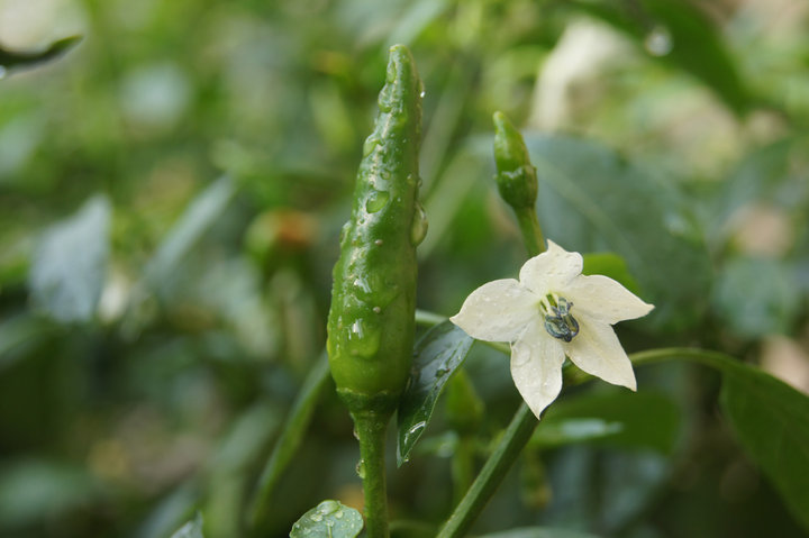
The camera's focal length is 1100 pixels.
Quick one: is the green chili pepper at (381, 254) under 1.9 centimeters wide?
yep
Let me know whether the white flower exceeds 5 centimeters in width.
nope
How far do you reckon the flower petal at (537, 367) is from the white flower at (553, 322) in centimetres? Tell me briefly.
roughly 0.5 centimeters
Camera-to-green chili pepper at (381, 254) range in centimetres? Tell me briefly.
Depth: 11.5 centimeters.
Next: overall length of the green chili pepper at (381, 254). (in centimetres) Tell me briefly.
About 3.8 centimeters, I think.
